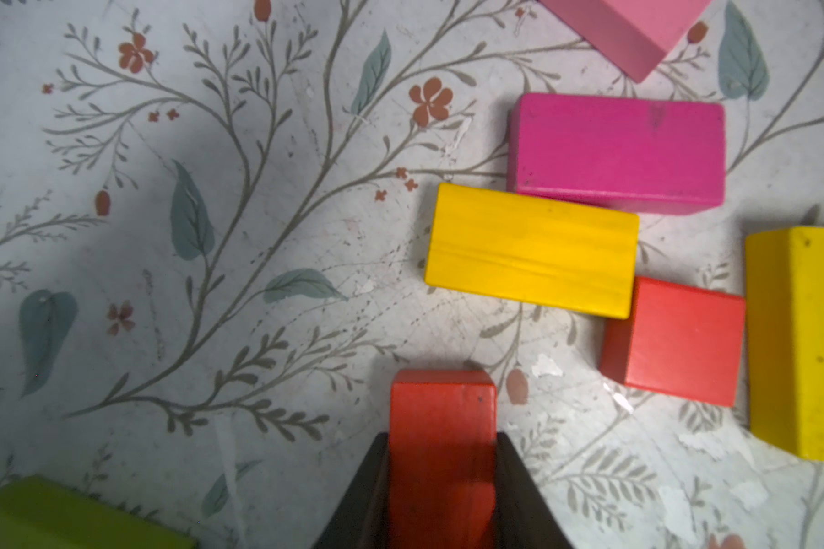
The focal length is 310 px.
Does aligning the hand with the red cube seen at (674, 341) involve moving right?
Yes
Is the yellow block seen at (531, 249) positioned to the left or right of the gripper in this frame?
Right
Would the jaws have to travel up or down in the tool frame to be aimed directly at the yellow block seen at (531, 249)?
Up
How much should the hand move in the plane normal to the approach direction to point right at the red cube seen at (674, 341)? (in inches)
Right 2.6 inches, then up 1.3 inches
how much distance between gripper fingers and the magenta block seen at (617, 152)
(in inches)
3.9 inches
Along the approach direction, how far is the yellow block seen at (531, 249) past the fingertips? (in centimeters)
1.9 centimeters
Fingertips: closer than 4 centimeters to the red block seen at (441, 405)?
Yes
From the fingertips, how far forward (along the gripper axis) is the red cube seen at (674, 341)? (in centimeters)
0.5 centimeters
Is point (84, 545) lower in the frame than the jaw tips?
Yes
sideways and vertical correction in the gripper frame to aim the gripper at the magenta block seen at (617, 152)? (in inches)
Right 2.0 inches, then up 3.0 inches
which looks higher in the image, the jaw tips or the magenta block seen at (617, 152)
The magenta block seen at (617, 152)
